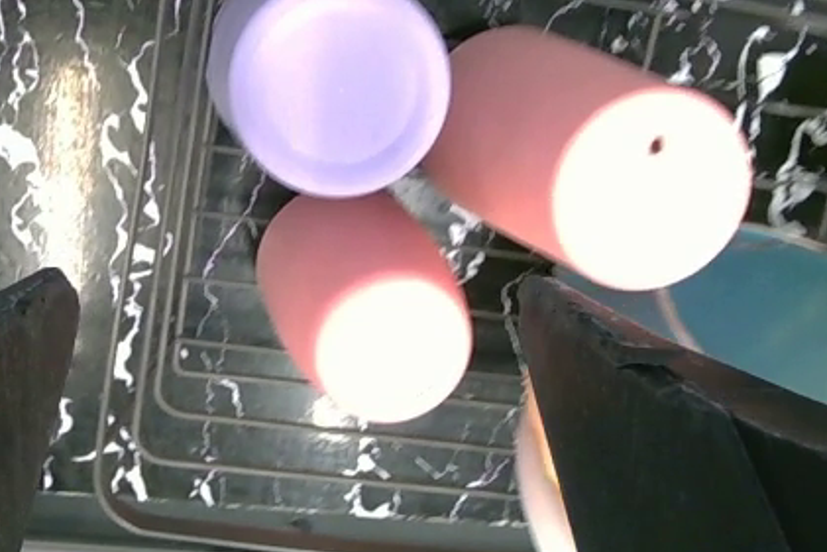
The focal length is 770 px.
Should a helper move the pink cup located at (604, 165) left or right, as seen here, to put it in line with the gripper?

Left

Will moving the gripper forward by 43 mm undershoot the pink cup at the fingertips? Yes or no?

Yes

